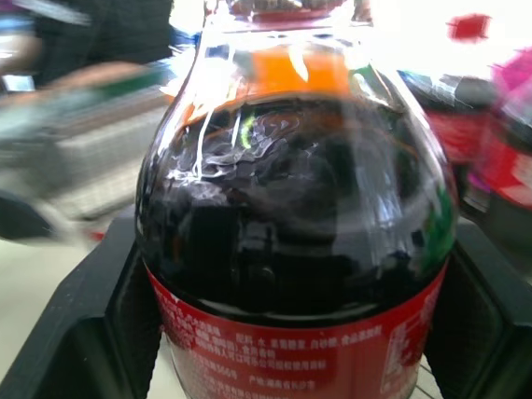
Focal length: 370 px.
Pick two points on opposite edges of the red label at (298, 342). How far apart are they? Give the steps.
Physical size ~ 4.4 cm
Opposite edges: (172, 344), (425, 341)
Apparent size = sqrt((425 - 172)**2 + (344 - 341)**2) = 253 px
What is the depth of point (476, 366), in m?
0.06
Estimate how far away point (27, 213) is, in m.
0.19
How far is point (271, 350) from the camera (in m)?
0.05
